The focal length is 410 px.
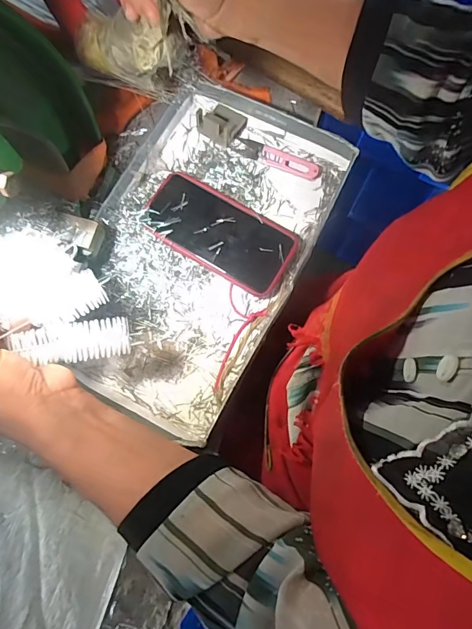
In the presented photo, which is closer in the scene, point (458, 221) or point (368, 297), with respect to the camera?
point (458, 221)

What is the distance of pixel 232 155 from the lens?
1.560 feet

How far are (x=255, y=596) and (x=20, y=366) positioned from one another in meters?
0.209

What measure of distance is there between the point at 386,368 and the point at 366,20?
0.775 feet

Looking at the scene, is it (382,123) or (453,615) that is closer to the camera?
(453,615)

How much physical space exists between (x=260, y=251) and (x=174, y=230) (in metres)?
0.093

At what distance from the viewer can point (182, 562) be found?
0.256 metres

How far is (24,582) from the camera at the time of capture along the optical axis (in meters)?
0.377

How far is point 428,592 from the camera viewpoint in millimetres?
147

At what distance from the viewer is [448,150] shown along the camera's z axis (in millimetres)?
331

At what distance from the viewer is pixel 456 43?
0.284m

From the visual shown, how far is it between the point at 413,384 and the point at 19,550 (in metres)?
0.384

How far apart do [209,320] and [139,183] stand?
6.94 inches

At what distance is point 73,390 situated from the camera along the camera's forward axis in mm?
304

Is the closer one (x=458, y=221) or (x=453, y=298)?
(x=453, y=298)

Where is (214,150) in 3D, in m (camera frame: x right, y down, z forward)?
(-0.025, -0.190, 0.478)

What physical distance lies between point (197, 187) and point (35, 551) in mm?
389

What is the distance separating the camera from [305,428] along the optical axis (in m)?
0.329

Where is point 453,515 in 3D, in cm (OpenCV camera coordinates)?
(7.5, 6.9, 14.3)

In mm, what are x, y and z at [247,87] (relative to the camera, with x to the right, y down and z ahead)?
(14, -274, 499)

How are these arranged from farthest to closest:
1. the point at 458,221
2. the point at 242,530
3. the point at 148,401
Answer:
the point at 148,401
the point at 242,530
the point at 458,221

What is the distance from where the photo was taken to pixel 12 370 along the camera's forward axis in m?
0.280

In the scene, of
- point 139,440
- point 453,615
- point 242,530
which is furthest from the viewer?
point 139,440
